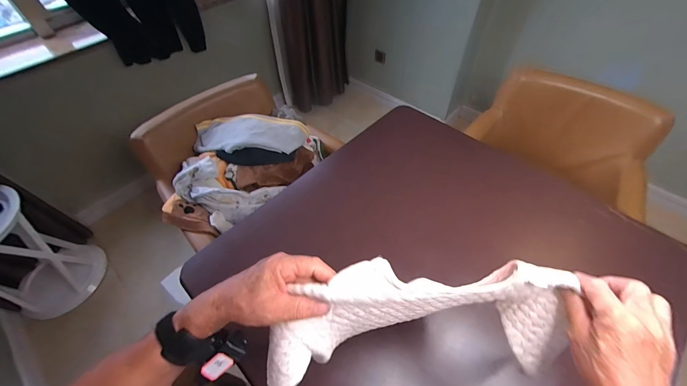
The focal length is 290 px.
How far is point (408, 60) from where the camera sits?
2.290 m

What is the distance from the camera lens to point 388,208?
1067 millimetres

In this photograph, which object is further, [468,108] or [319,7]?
[468,108]

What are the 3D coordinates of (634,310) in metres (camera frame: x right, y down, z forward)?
(0.312, 0.125, 0.312)

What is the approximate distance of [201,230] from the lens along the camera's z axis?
3.351 feet

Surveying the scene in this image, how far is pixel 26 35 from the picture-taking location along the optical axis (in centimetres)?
157.2

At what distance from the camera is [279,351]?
13.93 inches

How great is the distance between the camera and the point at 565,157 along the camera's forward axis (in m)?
1.309

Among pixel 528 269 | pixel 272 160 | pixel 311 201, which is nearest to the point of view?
pixel 528 269

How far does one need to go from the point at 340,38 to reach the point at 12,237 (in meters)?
2.215

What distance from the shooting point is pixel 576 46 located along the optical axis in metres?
1.790

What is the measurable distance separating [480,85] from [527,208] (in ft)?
4.877

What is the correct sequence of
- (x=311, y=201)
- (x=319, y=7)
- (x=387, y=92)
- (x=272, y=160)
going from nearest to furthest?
1. (x=311, y=201)
2. (x=272, y=160)
3. (x=319, y=7)
4. (x=387, y=92)

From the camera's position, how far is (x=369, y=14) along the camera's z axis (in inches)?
85.87

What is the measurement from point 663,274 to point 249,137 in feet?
4.081

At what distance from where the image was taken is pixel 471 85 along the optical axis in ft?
7.010

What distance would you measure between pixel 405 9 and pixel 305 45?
757 millimetres

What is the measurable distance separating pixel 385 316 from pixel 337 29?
7.520 feet

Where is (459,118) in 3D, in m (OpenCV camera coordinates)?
(0.923, -0.591, 2.324)

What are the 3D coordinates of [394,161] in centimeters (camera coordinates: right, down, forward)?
(18.9, -11.6, 107.7)

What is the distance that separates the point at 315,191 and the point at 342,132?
1.492 m

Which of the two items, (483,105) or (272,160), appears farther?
(483,105)

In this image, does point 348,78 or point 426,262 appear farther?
point 348,78
